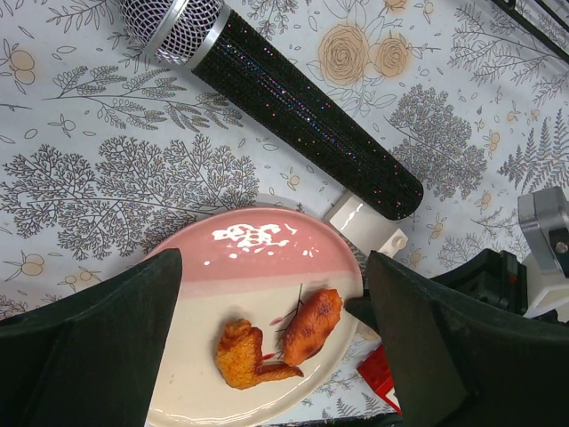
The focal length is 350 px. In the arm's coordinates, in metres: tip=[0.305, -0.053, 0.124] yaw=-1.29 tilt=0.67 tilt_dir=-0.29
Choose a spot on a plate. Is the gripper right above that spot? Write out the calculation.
Plate: pixel (253, 261)
Where the gripper would land: (216, 196)
Offset right in the picture ~ 0.025 m
Offset up in the picture ~ -0.052 m
Picture right, in the arm's axes = (cos(yaw), sin(yaw)) = (cos(-1.29), sin(-1.29)) = (0.277, -0.961)
Picture up, in the arm's axes = (-sin(yaw), cos(yaw)) = (0.961, 0.277)
Move = offset right * picture right + offset up * picture up = 0.025 * (0.277, -0.961) + (-0.052) * (0.961, 0.277) = (-0.043, -0.038) m
Goal = tip + move = (0.305, -0.053) + (-0.043, -0.038) = (0.262, -0.091) m
Distance to move = sqrt((-0.043)**2 + (-0.038)**2) = 0.057 m
Lined up (within 0.02 m)? 0.057 >= 0.02, so no
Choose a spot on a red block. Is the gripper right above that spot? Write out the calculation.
Red block: pixel (374, 369)
Where the gripper would land: (216, 196)
Offset right in the picture ~ 0.148 m
Offset up in the picture ~ -0.190 m
Picture right, in the arm's axes = (cos(yaw), sin(yaw)) = (cos(-1.29), sin(-1.29)) = (0.277, -0.961)
Picture up, in the arm's axes = (-sin(yaw), cos(yaw)) = (0.961, 0.277)
Move = offset right * picture right + offset up * picture up = 0.148 * (0.277, -0.961) + (-0.190) * (0.961, 0.277) = (-0.142, -0.195) m
Goal = tip + move = (0.305, -0.053) + (-0.142, -0.195) = (0.163, -0.248) m
Distance to move = sqrt((-0.142)**2 + (-0.195)**2) = 0.241 m
Lined up (within 0.02 m)? 0.241 >= 0.02, so no
